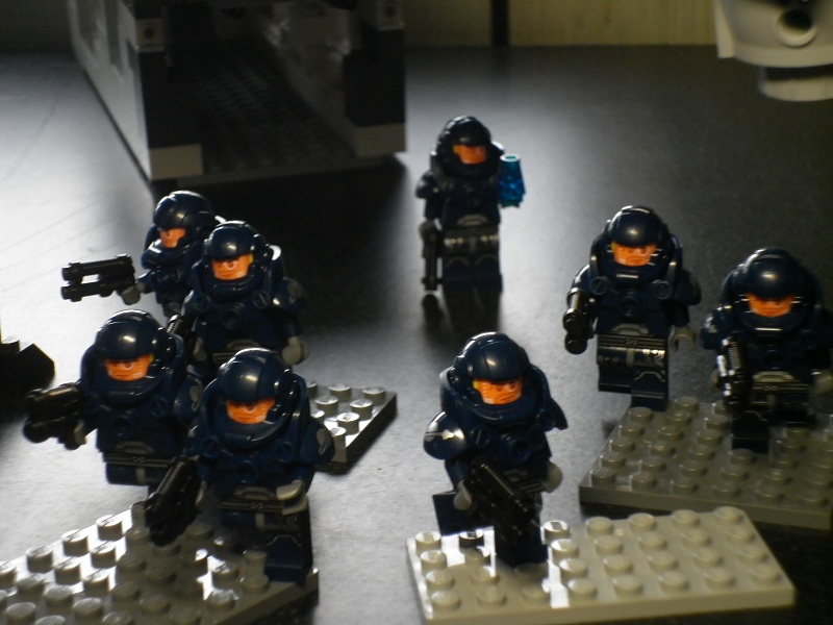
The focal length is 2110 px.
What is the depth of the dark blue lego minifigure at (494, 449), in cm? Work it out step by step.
Endpoints: (495, 331), (454, 533)
True size ≈ 3.7 cm
Size in pixels = sqrt((495 - 454)^2 + (533 - 331)^2) = 206 px
Distance from the camera = focal length * true size / size in pixels = 2110 * 3.7 / 206 = 37.9 cm
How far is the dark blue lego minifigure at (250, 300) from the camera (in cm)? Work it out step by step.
Endpoints: (213, 229), (213, 376)
True size ≈ 3.0 cm
Size in pixels = 376 - 229 = 147 px
Distance from the camera = focal length * true size / size in pixels = 2110 * 3.0 / 147 = 43.1 cm
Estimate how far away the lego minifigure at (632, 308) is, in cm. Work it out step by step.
Endpoints: (665, 223), (598, 389)
True size ≈ 3.7 cm
Size in pixels = sqrt((665 - 598)^2 + (389 - 223)^2) = 179 px
Distance from the camera = focal length * true size / size in pixels = 2110 * 3.7 / 179 = 43.6 cm
